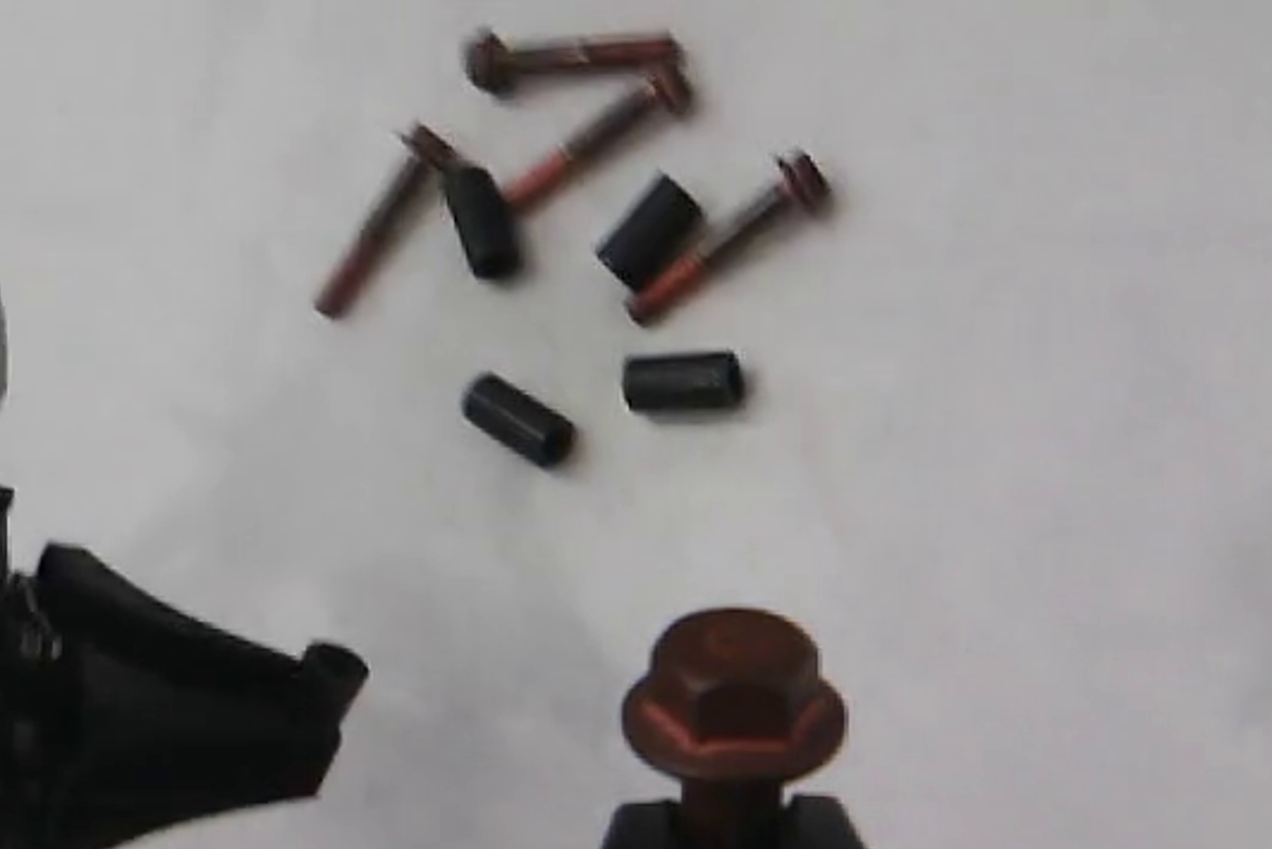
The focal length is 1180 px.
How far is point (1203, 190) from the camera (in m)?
0.332
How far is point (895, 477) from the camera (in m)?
0.344
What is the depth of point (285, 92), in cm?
44.2
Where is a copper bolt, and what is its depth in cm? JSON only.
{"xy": [732, 711], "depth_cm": 9.3}
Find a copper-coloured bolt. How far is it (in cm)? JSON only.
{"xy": [493, 60], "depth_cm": 40.0}
